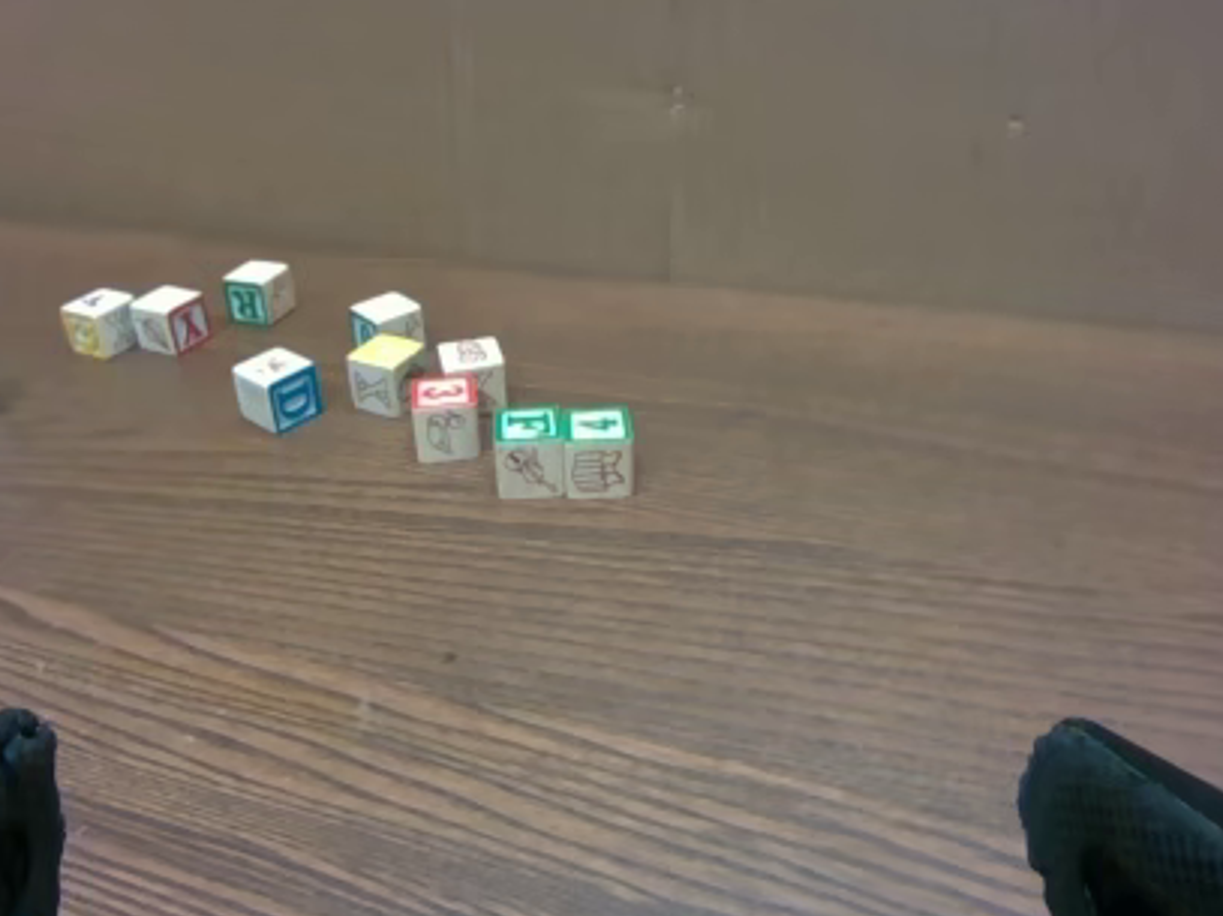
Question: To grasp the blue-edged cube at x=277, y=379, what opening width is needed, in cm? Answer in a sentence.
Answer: Edge to edge, the blue-edged cube at x=277, y=379 spans 4.1 centimetres.

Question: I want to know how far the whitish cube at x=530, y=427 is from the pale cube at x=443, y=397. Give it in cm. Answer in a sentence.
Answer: The straight-line distance between the whitish cube at x=530, y=427 and the pale cube at x=443, y=397 is 5.2 centimetres.

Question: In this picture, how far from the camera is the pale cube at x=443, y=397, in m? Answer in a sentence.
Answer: The pale cube at x=443, y=397 lies at roughly 0.457 metres from the camera.

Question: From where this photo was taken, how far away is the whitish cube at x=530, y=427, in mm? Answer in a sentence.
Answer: The whitish cube at x=530, y=427 appears at a camera distance of 429 millimetres.

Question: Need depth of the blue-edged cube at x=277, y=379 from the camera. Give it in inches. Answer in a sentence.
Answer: The blue-edged cube at x=277, y=379 lies at roughly 19.0 inches from the camera.

